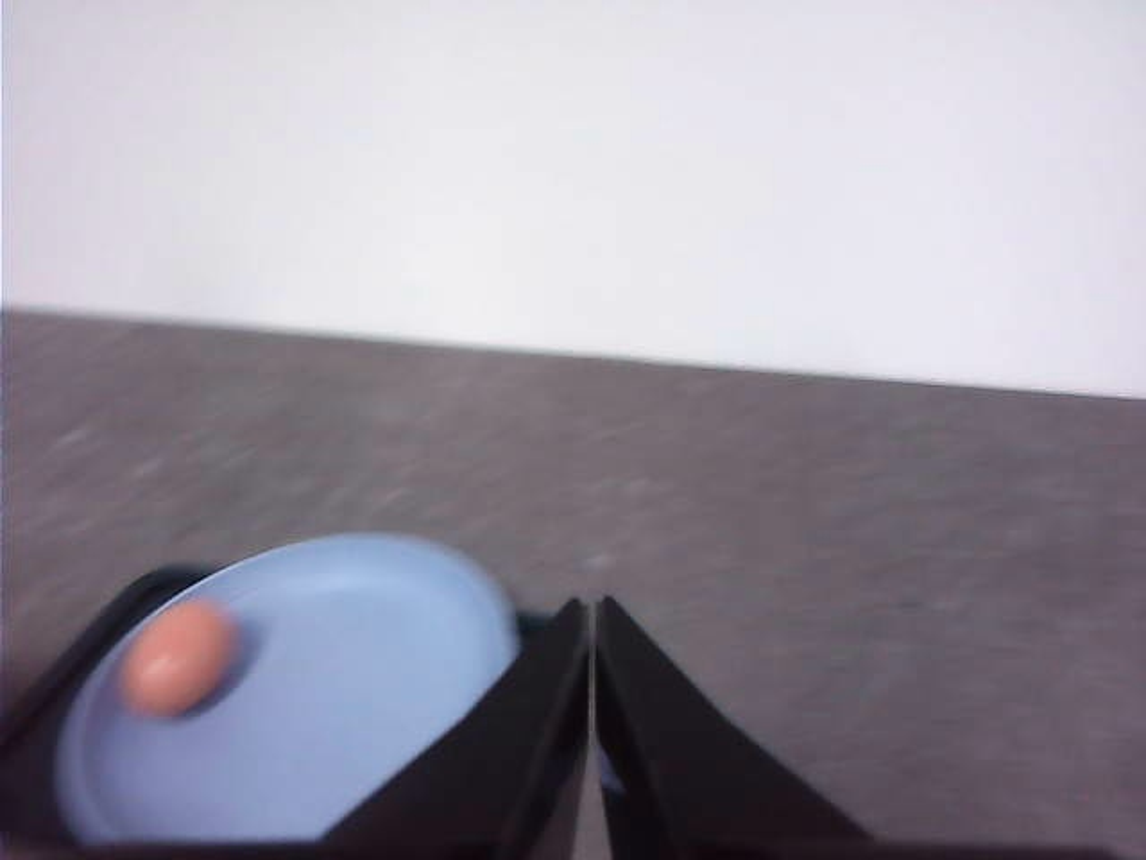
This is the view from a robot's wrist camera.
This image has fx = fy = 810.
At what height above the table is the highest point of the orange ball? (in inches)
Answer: The top of the orange ball is 1.9in above the table.
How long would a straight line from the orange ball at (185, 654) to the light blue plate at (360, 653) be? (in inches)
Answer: The straight-line distance between the orange ball at (185, 654) and the light blue plate at (360, 653) is 3.4in.
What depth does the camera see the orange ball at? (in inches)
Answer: The orange ball appears at a camera distance of 15.3in.
